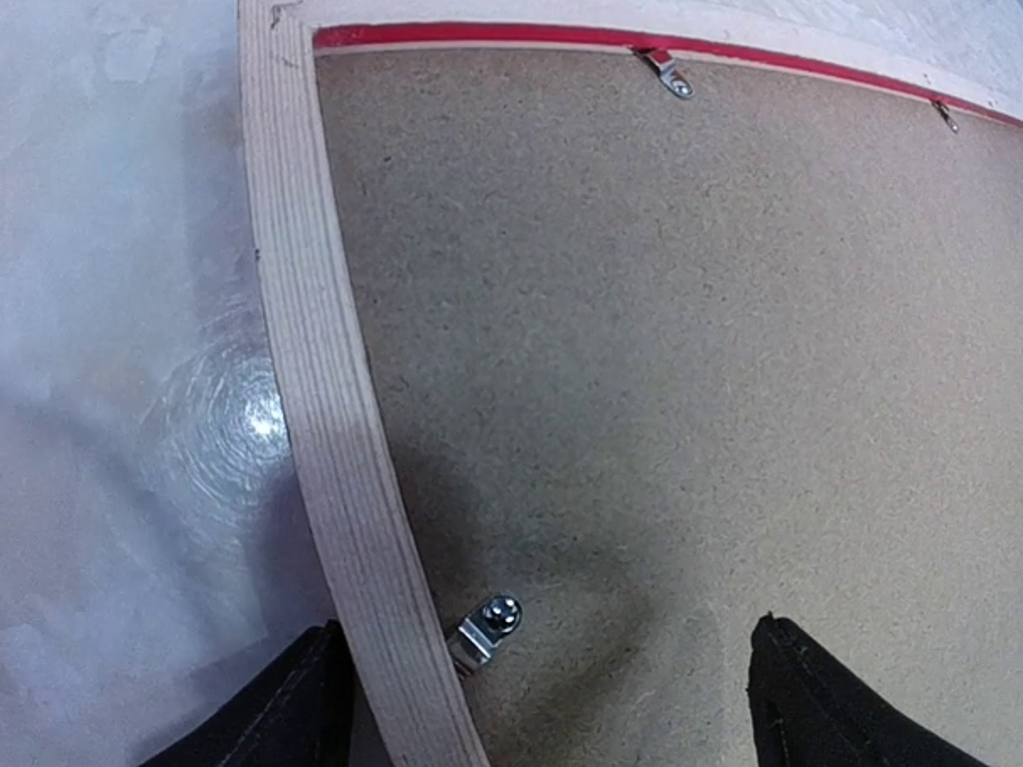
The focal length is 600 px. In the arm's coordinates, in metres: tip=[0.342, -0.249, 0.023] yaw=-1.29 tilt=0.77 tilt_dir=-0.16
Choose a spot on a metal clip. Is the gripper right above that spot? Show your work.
Metal clip: at (492, 622)
Going straight down, the gripper lands at: (535, 650)
Error right in the picture ≈ -0.008 m
Error up in the picture ≈ 0.006 m
Picture right, in the arm's axes = (cos(yaw), sin(yaw)) = (cos(-1.29), sin(-1.29)) = (0.277, -0.961)
Picture up, in the arm's axes = (-sin(yaw), cos(yaw)) = (0.961, 0.277)
Move = error right × picture right + error up × picture up = -0.008 × (0.277, -0.961) + 0.006 × (0.961, 0.277) = (0.004, 0.009) m
Target = tip + move = (0.342, -0.249) + (0.004, 0.009) = (0.346, -0.240) m
Length of the move = √(0.004² + 0.009²) = 0.010 m
Lined up (within 0.02 m)? 0.010 < 0.02, so yes
